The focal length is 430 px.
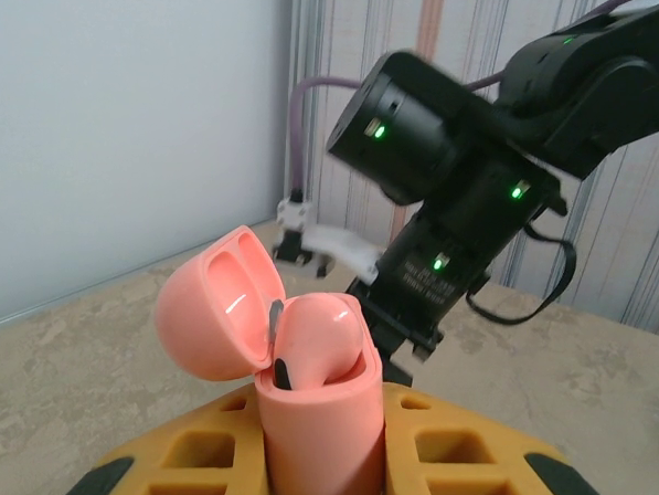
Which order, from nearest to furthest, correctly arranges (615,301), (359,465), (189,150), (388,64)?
1. (359,465)
2. (388,64)
3. (615,301)
4. (189,150)

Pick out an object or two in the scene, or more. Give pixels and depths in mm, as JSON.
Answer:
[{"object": "case", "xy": [317, 427], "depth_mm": 63}]

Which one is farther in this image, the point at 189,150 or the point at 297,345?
the point at 189,150

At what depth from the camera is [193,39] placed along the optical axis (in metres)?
0.71

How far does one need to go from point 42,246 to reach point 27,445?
13.59 inches

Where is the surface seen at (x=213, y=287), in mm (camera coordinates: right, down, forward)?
(-18, 6, 68)

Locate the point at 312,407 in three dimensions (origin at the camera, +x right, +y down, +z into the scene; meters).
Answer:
(-0.002, 0.023, 0.062)

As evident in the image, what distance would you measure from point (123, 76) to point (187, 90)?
0.12 meters

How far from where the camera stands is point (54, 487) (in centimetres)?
32.9

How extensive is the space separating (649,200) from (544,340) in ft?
0.88

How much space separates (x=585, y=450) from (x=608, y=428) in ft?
0.16

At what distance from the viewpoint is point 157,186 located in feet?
2.45

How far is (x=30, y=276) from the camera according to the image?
2.013 feet

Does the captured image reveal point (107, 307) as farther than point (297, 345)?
Yes

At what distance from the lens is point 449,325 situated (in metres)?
0.59

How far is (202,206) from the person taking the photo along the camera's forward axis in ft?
2.79

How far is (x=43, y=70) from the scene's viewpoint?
0.55 m

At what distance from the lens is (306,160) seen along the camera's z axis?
0.94m
